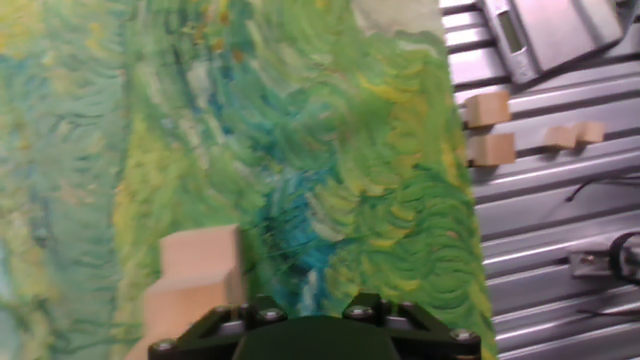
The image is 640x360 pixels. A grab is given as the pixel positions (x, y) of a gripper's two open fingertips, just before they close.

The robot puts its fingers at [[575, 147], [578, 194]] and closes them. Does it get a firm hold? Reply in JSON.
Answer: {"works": false, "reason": "misses"}

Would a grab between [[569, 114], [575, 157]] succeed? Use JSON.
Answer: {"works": true}

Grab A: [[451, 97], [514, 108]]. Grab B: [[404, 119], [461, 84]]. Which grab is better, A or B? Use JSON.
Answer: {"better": "A", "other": "misses"}

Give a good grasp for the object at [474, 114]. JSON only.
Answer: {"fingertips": [[449, 120], [517, 99]]}

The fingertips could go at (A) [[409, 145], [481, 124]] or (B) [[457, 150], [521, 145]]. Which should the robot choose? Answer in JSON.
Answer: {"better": "B", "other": "slips"}

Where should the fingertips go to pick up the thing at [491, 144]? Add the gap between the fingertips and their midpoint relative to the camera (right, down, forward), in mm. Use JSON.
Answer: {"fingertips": [[458, 156], [521, 146]], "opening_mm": 68, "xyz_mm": [173, -26, 467]}

